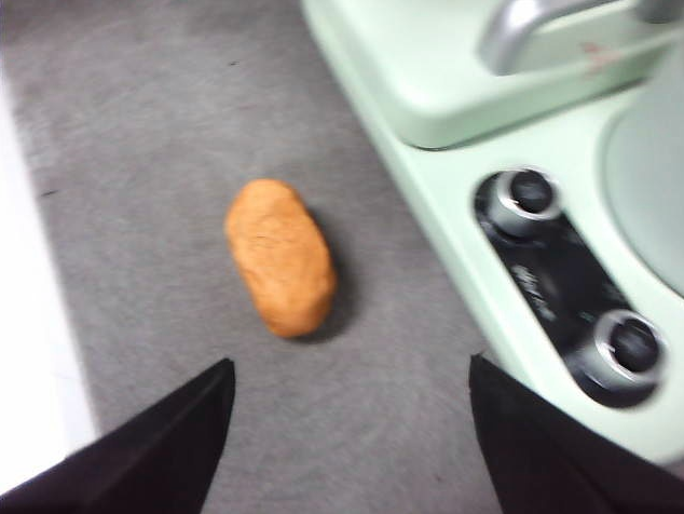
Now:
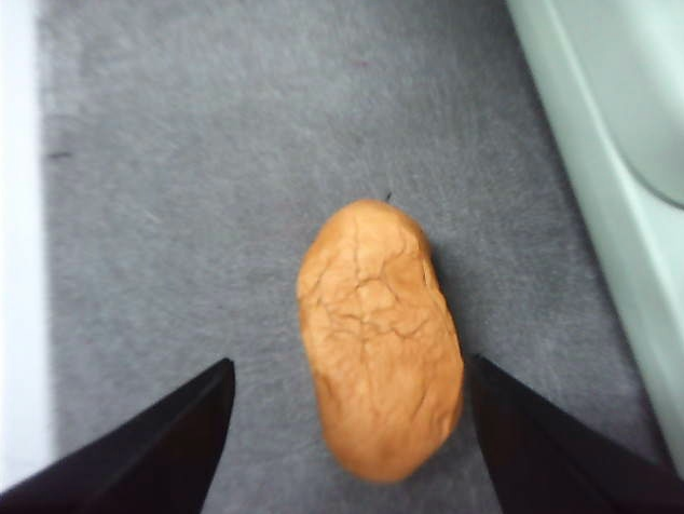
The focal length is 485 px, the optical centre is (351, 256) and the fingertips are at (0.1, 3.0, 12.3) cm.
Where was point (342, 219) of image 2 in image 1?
[247, 190]
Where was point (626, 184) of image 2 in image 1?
[399, 147]
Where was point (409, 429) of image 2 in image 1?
[303, 286]
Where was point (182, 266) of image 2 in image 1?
[149, 247]
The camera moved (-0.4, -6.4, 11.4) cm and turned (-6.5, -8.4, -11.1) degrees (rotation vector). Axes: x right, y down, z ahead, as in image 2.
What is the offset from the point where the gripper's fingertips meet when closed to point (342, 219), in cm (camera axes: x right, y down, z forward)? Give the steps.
Same point in image 1: (247, 190)
Lens distortion: small
Without the rotation = (247, 190) rotated by (6.5, 8.4, 11.1) degrees = (338, 123)
Shift in y = 123 − 219 = -96 px
Pixels from centre = 123 − 256 = -133 px
Depth = (focal length × move down − pixels from centre × move ahead) / shift = (485 × (-6.4) − (-133) × 11.4) / (-96) = (-3104 − (-1516.2)) / (-96) = -1587.8 / (-96) = 16.5 cm
Right of the camera = (x − centre x) × depth / focal length = (342 − 351) × 16.5 / 485 = -0.3 cm
Down from the camera = (y − centre y) × depth / focal length = (219 − 256) × 16.5 / 485 = -1.3 cm
From the fingertips = (right, down, depth) − fingertips = (-0.3, -1.3, 16.5) − (0.1, 3.0, 12.3) = (-0.4, -4.3, 4.2) cm
Between the fingers? no
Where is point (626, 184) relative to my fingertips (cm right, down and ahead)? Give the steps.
Same point in image 1: (399, 147)
Lens distortion: small
Without the rotation = (399, 147) rotated by (6.5, 8.4, 11.1) degrees = (502, 103)
Shift in x = 502 − 626 = -124 px
Pixels from centre = 502 − 351 = 151 px
Depth = (focal length × move right − pixels from centre × move ahead) / shift = (485 × (-0.4) − 151 × 11.4) / (-124) = (-194 − 1721.4) / (-124) = -1915.4 / (-124) = 15.4 cm
Right of the camera = (x − centre x) × depth / focal length = (626 − 351) × 15.4 / 485 = 8.7 cm
Down from the camera = (y − centre y) × depth / focal length = (184 − 256) × 15.4 / 485 = -2.3 cm
From the fingertips = (right, down, depth) − fingertips = (8.7, -2.3, 15.4) − (0.1, 3.0, 12.3) = (8.6, -5.3, 3.1) cm
Between the fingers? no
